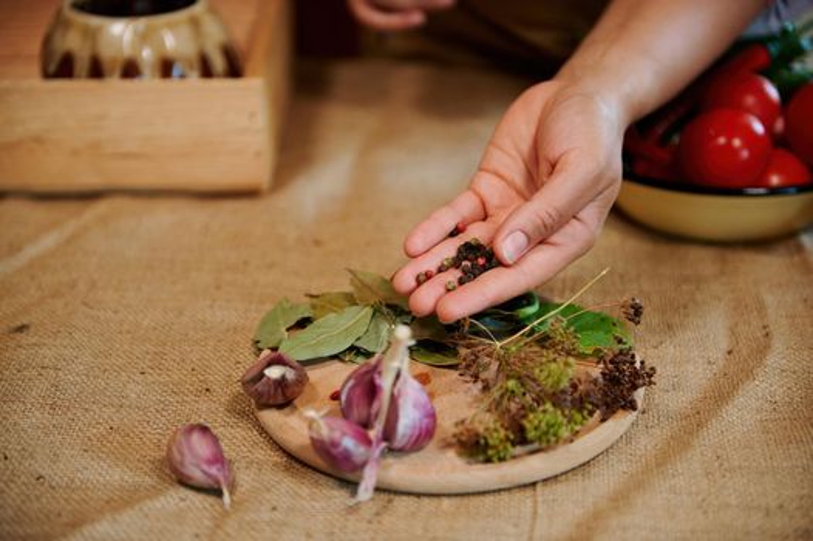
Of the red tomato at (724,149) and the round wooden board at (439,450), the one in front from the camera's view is the round wooden board.
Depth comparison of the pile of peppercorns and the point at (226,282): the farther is the point at (226,282).
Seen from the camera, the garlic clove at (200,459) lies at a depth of 79.7 centimeters.
